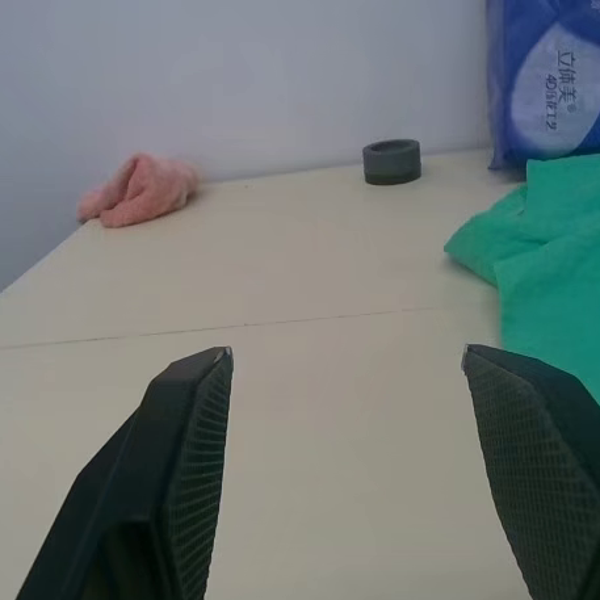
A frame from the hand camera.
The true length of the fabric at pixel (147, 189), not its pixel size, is 154 mm.
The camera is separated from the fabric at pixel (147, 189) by 584 mm.
